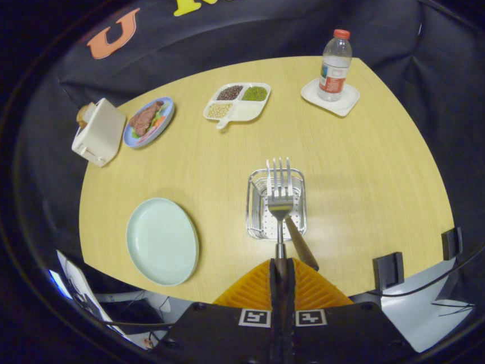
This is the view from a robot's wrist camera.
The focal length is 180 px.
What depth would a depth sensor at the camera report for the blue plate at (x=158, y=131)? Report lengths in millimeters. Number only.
463
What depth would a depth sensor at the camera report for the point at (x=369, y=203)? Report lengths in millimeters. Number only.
266
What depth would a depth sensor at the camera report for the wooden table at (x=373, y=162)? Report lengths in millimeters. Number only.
290
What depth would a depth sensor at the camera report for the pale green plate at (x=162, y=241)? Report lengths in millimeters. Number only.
346
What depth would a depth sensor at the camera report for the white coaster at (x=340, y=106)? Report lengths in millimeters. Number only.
349
